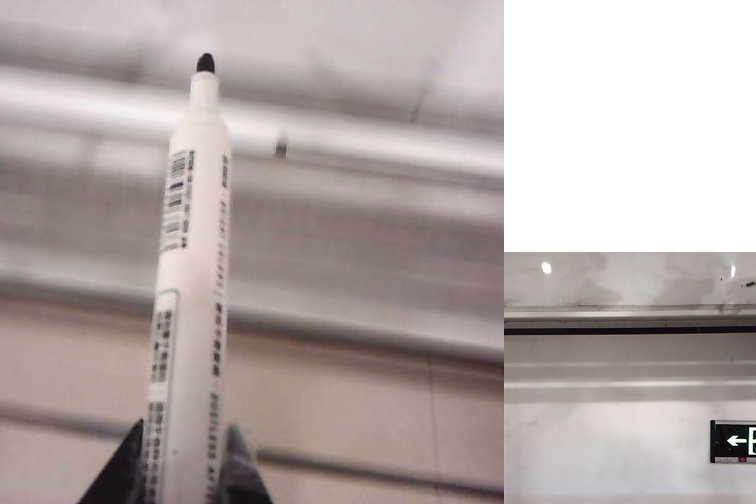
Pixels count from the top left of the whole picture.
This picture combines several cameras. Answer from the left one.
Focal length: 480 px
pixel (109,255) compared to the white marker at (190,284), nearer:
the white marker at (190,284)
the white marker at (190,284) ↔ pixel (425,33) distance:
0.115 m
camera range to pixel (108,137):
0.195 m
depth to pixel (425,33):
0.151 m
